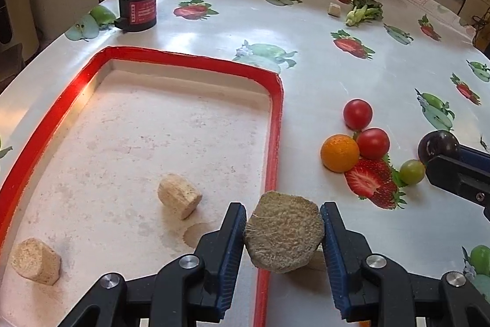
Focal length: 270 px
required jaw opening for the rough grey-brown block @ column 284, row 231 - 0.030 m
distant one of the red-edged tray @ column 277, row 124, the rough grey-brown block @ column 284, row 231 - the red-edged tray
